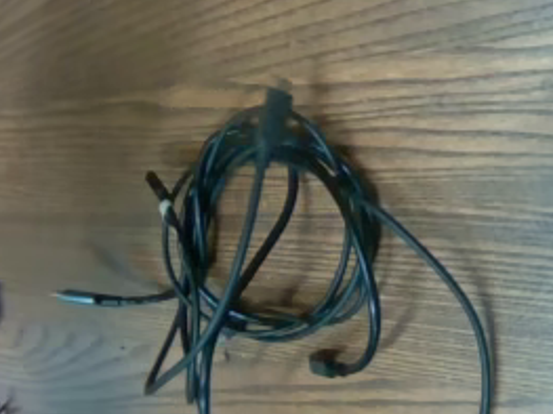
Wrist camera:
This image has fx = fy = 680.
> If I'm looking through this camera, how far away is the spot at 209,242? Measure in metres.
0.399 metres
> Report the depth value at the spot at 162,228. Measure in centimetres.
41.8 centimetres
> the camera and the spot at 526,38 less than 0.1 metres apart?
Nope
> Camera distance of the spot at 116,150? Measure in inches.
16.8 inches
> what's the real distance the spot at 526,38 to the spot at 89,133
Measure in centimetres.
27.9 centimetres
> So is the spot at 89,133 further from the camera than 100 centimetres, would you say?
Nope
